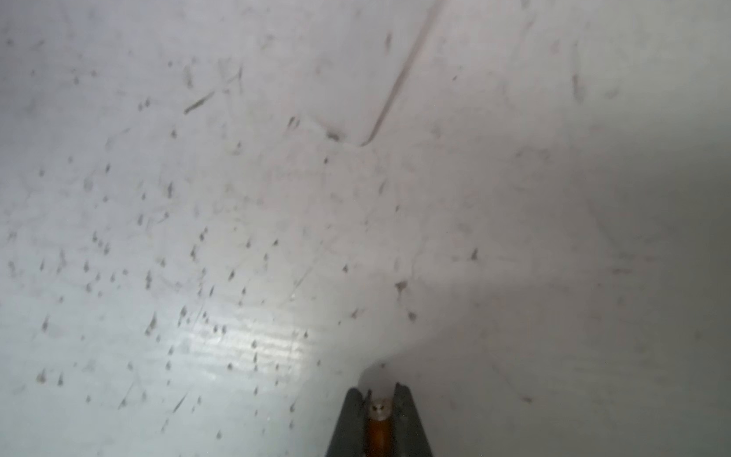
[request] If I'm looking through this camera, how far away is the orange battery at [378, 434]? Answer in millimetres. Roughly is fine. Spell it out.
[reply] eighty-eight millimetres
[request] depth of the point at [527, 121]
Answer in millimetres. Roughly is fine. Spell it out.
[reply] ninety-two millimetres
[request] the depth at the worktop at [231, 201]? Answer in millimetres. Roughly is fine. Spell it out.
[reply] ninety-nine millimetres
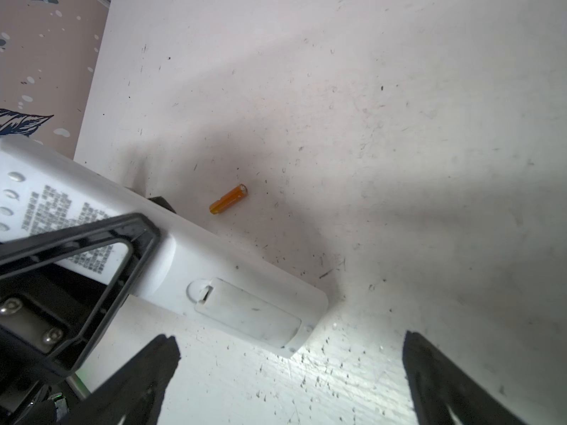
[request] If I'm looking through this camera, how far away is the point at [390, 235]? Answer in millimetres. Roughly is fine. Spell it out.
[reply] one hundred forty-nine millimetres
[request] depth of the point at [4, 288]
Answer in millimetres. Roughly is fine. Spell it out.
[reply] one hundred eight millimetres
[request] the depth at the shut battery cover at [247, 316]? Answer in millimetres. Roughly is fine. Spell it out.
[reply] one hundred thirty-six millimetres
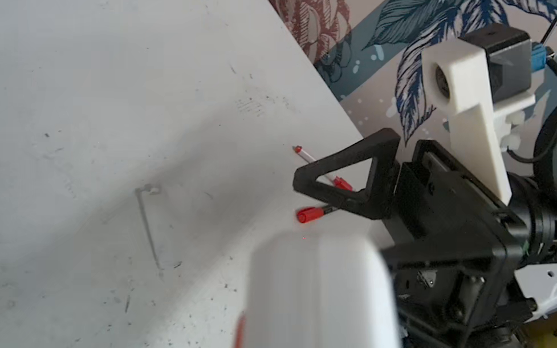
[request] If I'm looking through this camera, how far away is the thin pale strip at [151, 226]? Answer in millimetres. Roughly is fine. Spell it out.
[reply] three hundred twenty-three millimetres
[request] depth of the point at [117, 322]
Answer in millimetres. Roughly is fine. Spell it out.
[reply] two hundred seventy-four millimetres
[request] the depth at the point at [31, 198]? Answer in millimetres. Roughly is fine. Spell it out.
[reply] two hundred seventy-one millimetres
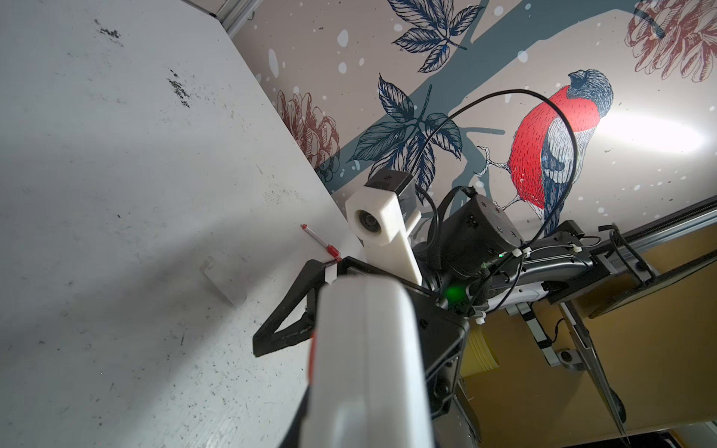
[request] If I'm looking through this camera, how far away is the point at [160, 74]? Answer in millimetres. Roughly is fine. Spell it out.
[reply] three hundred eighty millimetres
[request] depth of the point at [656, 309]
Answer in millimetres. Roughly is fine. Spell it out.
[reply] seven hundred ten millimetres
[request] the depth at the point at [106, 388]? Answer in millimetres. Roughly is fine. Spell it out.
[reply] one hundred ninety millimetres
